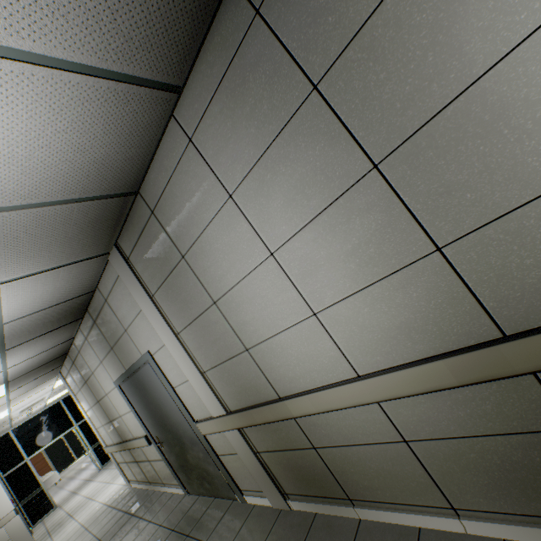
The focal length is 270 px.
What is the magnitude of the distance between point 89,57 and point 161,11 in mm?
401

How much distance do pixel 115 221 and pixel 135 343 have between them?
1778 mm

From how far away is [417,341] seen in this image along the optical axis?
1.46m

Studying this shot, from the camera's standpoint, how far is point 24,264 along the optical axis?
227cm

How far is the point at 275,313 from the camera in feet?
6.46

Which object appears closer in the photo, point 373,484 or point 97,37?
point 97,37

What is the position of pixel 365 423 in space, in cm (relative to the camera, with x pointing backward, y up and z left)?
(-185, -104, -65)

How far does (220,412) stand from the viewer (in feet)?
9.38

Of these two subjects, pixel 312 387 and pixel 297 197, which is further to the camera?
pixel 312 387

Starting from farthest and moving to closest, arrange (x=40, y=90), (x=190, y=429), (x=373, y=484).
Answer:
(x=190, y=429), (x=373, y=484), (x=40, y=90)

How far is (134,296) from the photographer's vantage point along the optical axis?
306 cm

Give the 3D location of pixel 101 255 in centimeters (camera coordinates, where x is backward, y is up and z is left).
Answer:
(-297, 16, 185)

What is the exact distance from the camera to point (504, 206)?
108 cm

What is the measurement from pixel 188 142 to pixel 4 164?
1.02 m

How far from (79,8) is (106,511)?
8699mm

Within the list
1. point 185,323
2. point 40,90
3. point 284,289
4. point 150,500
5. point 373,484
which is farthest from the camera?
point 150,500

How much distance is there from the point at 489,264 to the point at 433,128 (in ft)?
2.05

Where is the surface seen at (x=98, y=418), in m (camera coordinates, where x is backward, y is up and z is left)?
(-6.16, -3.36, 3.92)

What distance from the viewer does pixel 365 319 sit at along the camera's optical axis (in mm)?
1584

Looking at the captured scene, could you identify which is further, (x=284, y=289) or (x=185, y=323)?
(x=185, y=323)

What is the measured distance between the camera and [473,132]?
1.05 metres

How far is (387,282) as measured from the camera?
144cm

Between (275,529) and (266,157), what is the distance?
3338mm
